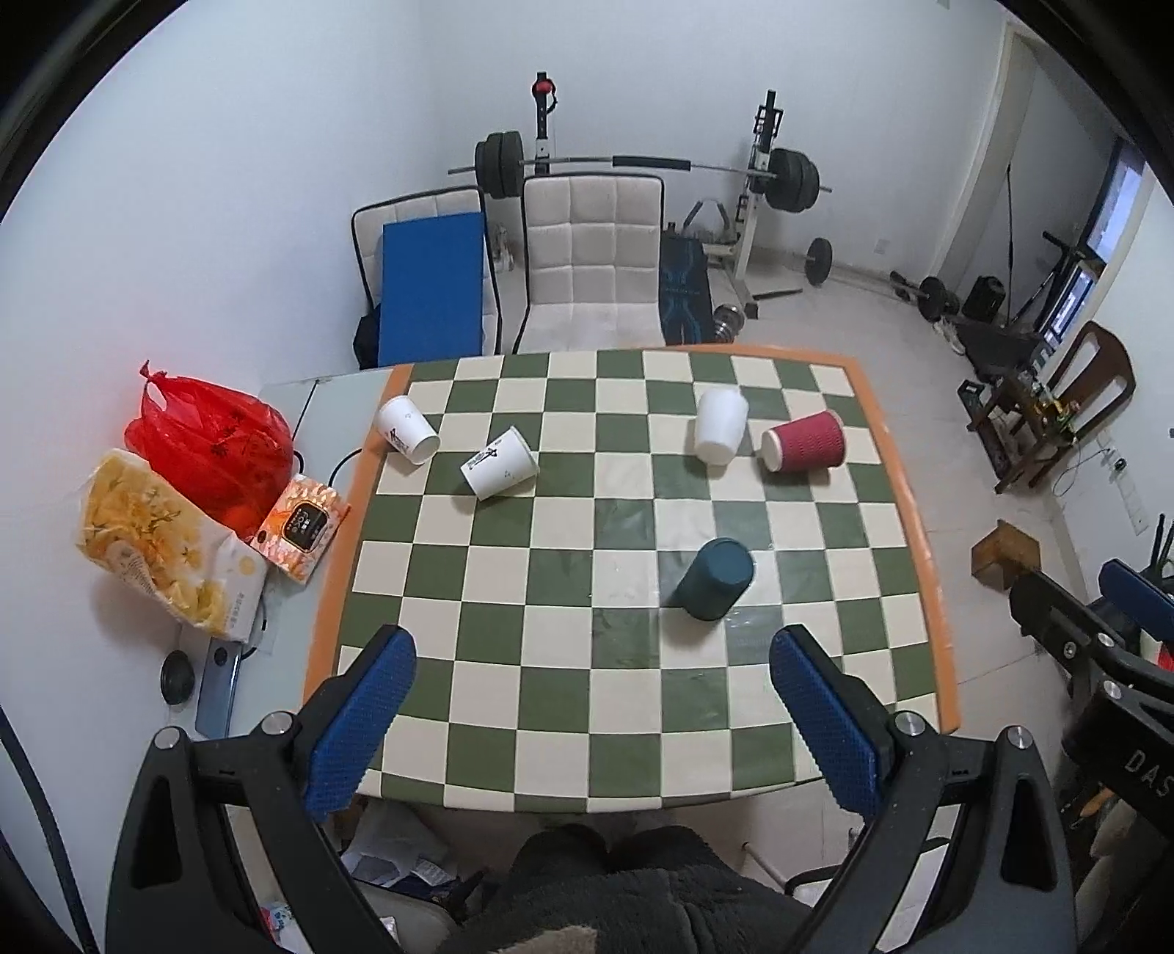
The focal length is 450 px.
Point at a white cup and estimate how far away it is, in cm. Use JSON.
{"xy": [720, 426], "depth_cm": 58.3}
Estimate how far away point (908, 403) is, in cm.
171.8
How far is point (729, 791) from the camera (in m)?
0.401
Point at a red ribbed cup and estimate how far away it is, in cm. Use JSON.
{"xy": [802, 441], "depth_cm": 56.7}
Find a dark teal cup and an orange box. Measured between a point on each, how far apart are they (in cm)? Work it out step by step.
Dark teal cup: pixel (714, 578), depth: about 42.2 cm
Orange box: pixel (301, 529), depth: about 51.2 cm
Gap across the image: about 50.7 cm
Depth gap = 51.2 - 42.2 = 9.0 cm
Total distance = sqrt(gap across the image^2 + depth gap^2) = sqrt(50.7^2 + 9.0^2) = 51.5 cm
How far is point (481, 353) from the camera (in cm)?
112.5
